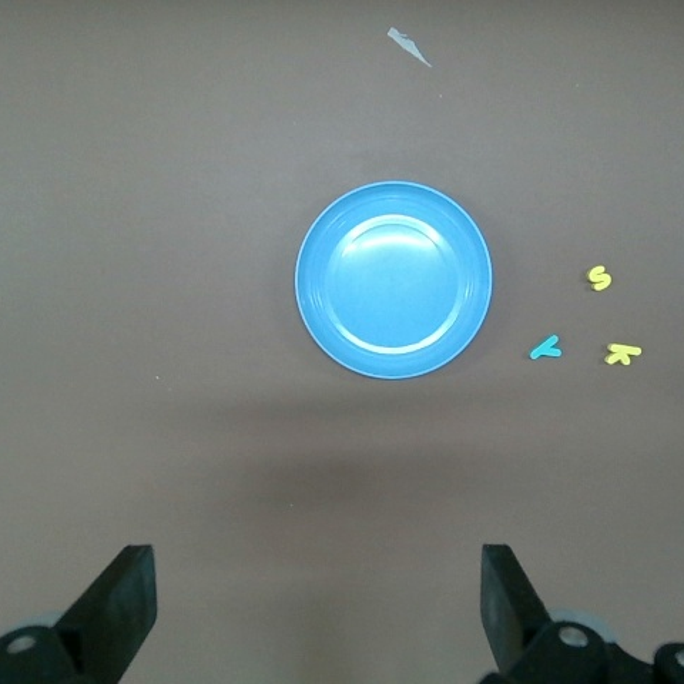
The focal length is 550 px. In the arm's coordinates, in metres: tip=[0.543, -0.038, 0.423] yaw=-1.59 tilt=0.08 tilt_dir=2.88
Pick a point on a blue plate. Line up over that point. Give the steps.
Blue plate: pixel (394, 262)
Spot straight below the gripper: (352, 342)
Offset right in the image ≈ 0.043 m
Offset up in the image ≈ 0.082 m
Image right, in the arm's axes = (cos(yaw), sin(yaw)) = (cos(-1.59), sin(-1.59)) = (-0.019, -1.000)
Image up, in the arm's axes = (-sin(yaw), cos(yaw)) = (1.000, -0.019)
Move = offset right × image right + offset up × image up = 0.043 × (-0.019, -1.000) + 0.082 × (1.000, -0.019) = (0.081, -0.045) m
Goal = tip + move = (0.543, -0.038) + (0.081, -0.045) = (0.624, -0.083) m
Length of the move = √(0.081² + (-0.045)²) = 0.093 m
Already lined up (within 0.02 m)? 0.093 ≥ 0.02, so no
